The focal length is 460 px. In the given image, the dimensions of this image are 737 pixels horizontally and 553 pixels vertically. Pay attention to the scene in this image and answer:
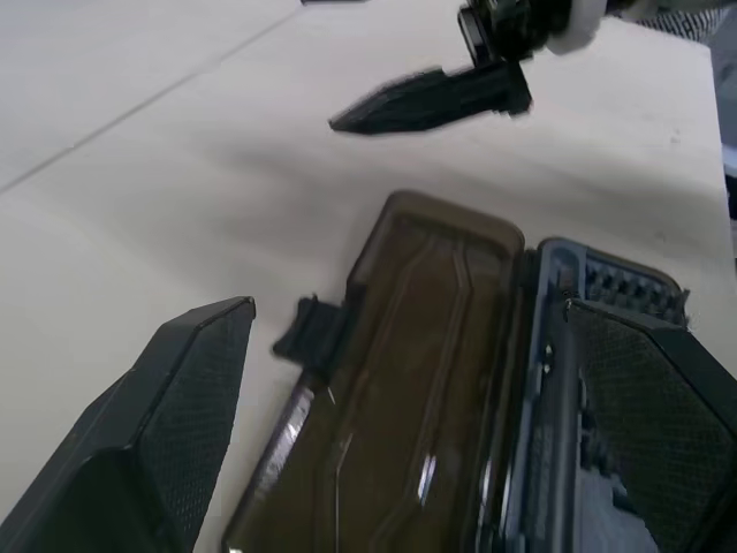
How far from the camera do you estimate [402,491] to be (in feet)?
0.560

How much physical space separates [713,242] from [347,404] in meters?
0.272

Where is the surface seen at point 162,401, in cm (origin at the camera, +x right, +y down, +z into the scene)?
(-2.8, 1.7, 6.2)

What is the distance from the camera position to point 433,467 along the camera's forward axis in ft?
0.582

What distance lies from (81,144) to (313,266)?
173 millimetres

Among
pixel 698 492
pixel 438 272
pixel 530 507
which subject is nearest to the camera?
pixel 698 492

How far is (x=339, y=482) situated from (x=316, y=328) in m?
0.065

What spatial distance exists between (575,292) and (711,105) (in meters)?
0.353

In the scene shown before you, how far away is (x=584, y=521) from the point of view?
0.523 ft

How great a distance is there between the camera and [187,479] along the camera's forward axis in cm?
6.8

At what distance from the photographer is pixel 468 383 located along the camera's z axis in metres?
0.203

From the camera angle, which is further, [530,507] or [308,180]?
[308,180]

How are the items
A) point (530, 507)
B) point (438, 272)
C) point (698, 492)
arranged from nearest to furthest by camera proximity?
1. point (698, 492)
2. point (530, 507)
3. point (438, 272)

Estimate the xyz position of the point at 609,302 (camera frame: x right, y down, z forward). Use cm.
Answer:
(12.1, 1.1, 22.7)

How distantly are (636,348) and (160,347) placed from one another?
78 millimetres

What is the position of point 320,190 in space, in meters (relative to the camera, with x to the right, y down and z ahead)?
(-0.028, -0.053, 0.270)

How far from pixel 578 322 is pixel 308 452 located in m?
0.118

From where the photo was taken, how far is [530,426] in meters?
0.176

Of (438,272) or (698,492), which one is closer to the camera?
(698,492)

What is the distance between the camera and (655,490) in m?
0.071

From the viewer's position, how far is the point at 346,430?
7.15 inches

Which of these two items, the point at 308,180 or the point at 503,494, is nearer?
the point at 503,494

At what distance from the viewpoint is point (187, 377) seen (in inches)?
2.71
